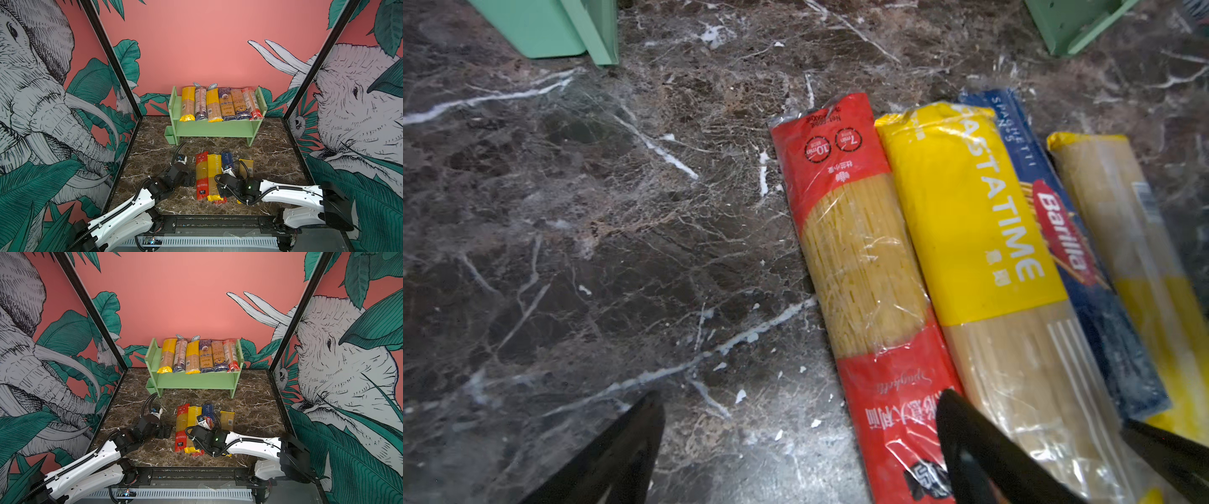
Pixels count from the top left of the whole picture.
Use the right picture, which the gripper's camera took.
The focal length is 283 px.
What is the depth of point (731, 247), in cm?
21.9
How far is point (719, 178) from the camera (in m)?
0.233
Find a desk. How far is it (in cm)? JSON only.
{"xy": [577, 261], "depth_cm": 19.9}
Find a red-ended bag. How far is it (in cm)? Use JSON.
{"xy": [861, 270], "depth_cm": 19.6}
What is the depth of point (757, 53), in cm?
27.4
